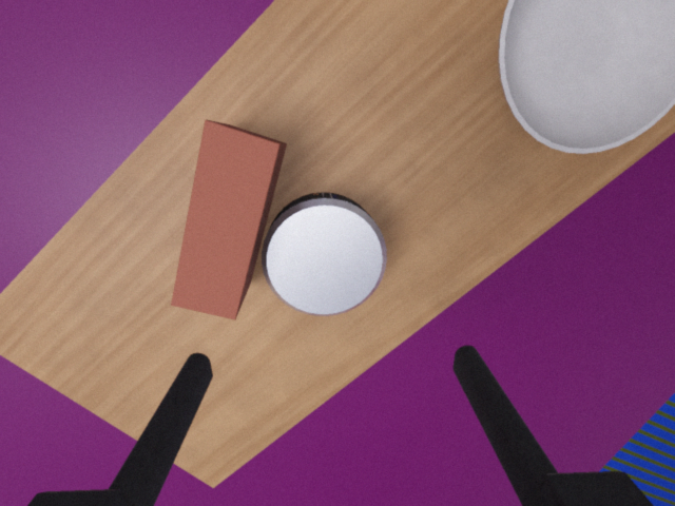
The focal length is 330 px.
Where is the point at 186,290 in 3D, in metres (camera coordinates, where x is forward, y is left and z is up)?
(0.194, 0.090, -0.022)

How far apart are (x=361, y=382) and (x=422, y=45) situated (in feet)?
0.877

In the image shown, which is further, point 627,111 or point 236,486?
point 236,486

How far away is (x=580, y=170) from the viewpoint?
24.6 cm

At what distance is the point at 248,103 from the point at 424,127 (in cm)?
12.1

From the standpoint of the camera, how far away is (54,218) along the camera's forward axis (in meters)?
0.229

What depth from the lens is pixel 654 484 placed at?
1.427 meters

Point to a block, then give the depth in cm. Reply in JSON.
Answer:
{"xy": [226, 218], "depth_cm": 18.2}

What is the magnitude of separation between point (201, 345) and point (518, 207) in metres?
0.276

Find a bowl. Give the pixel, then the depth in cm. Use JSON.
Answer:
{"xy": [587, 69], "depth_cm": 22.0}

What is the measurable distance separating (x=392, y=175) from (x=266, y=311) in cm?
14.5

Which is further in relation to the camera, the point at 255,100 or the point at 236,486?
the point at 236,486

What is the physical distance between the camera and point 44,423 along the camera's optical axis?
283mm

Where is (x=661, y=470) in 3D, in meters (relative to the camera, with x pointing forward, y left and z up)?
(1.401, -1.397, -0.938)

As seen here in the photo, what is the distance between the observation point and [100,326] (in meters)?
0.256

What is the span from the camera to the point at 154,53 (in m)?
0.202

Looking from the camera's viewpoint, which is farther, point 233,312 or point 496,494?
point 496,494

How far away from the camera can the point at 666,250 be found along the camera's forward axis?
0.276 meters

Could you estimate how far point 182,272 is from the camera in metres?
0.190

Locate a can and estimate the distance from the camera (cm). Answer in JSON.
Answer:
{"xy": [324, 254], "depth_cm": 21.5}
